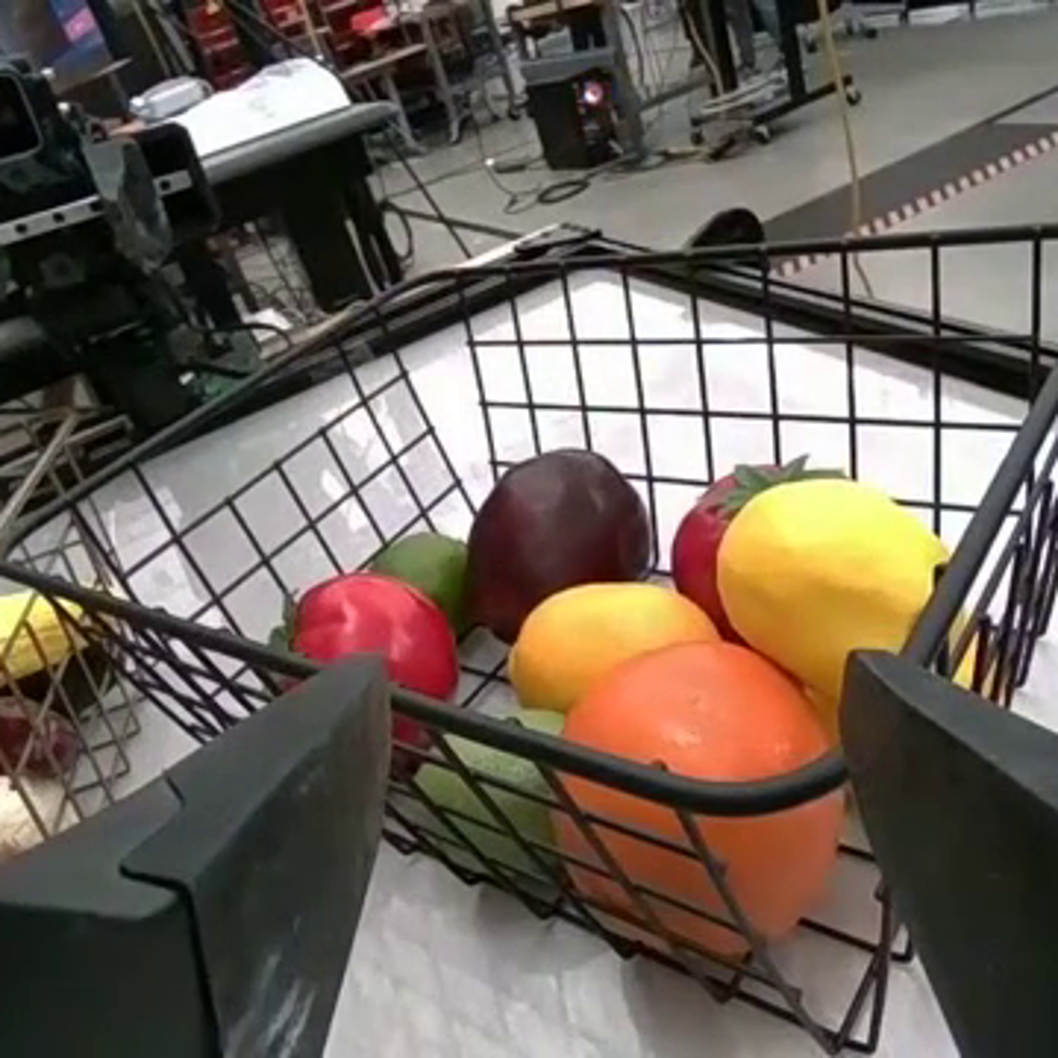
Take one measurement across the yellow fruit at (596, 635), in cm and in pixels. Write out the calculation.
True span ≈ 6.0 cm
Edges: (512, 676), (679, 596)
Span in the image = √((679 - 512)² + (676 - 596)²) = 185 px
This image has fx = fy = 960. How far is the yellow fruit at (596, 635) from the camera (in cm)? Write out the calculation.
Depth = focal length · true span / span in the image = 960 · 6.0 / 185 = 31.1 cm
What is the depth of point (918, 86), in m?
5.123
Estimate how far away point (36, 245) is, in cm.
52.2
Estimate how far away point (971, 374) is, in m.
0.483
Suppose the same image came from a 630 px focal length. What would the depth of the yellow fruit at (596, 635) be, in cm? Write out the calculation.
Depth = focal length · true span / span in the image = 630 · 6.0 / 185 = 20.4 cm
